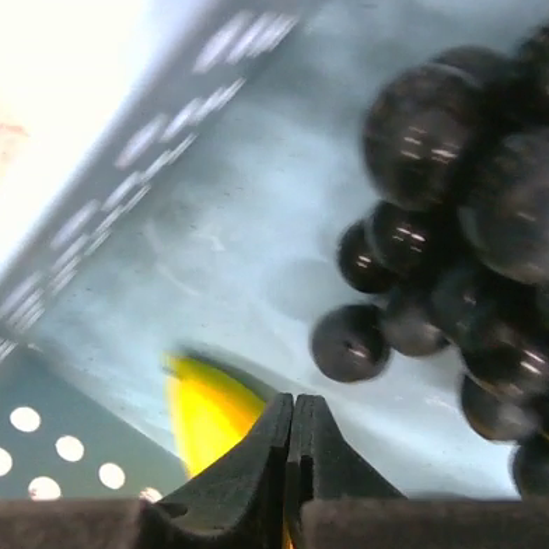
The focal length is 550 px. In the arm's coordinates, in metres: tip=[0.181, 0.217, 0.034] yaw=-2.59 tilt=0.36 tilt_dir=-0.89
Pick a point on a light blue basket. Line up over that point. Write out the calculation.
Light blue basket: pixel (171, 224)
Going straight down, the gripper lands at: (300, 371)
Gap right in the picture ≈ -0.032 m
Gap up in the picture ≈ 0.045 m
Picture right, in the arm's axes = (cos(yaw), sin(yaw)) = (cos(-2.59), sin(-2.59)) = (-0.852, -0.524)
Picture up, in the arm's axes = (-sin(yaw), cos(yaw)) = (0.524, -0.852)
Move = gap right × picture right + gap up × picture up = -0.032 × (-0.852, -0.524) + 0.045 × (0.524, -0.852) = (0.051, -0.022) m
Goal = tip + move = (0.181, 0.217) + (0.051, -0.022) = (0.232, 0.195) m
Length of the move = √(0.051² + (-0.022)²) = 0.056 m
Lined up already (within 0.02 m)? 0.056 ≥ 0.02, so no
